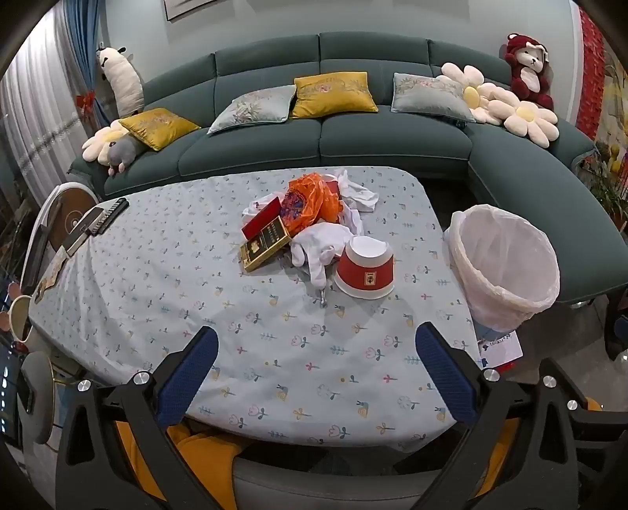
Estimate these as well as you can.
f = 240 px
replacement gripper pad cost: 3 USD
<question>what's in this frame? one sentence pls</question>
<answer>A gripper is over a table with a patterned cloth holding a pile of bags, boxes and a paper tub, with a green sectional sofa, cushions and plush toys behind it.</answer>
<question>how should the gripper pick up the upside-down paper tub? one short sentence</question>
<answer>Grip it lightly around the sides so the paper wall doesn't crush.</answer>
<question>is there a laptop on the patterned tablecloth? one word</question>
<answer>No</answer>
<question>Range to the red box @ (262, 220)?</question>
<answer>About 41.9 cm</answer>
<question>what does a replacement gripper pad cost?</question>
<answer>3 USD</answer>
